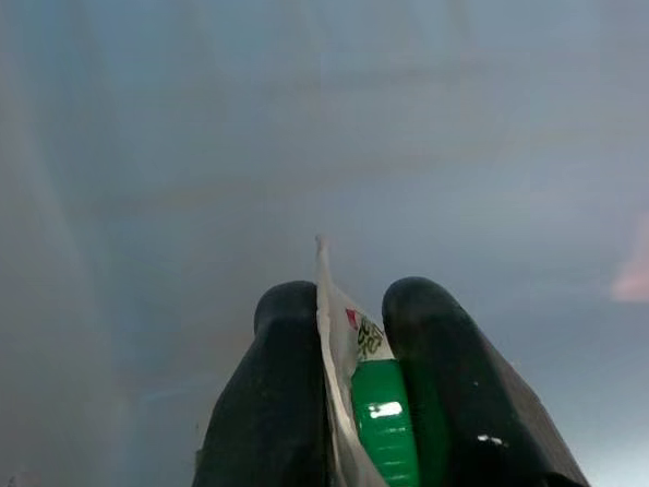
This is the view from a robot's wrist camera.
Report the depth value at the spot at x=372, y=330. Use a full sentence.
The spot at x=372, y=330 sits 0.09 meters from the camera.

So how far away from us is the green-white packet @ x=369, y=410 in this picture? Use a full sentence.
The distance from the camera to the green-white packet @ x=369, y=410 is 0.07 meters.

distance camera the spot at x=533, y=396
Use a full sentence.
The spot at x=533, y=396 has a depth from the camera of 0.07 meters.

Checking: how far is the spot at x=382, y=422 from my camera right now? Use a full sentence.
The camera depth at the spot at x=382, y=422 is 0.07 meters.

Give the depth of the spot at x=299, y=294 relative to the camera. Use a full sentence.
Looking through the camera, the spot at x=299, y=294 is about 0.08 meters away.

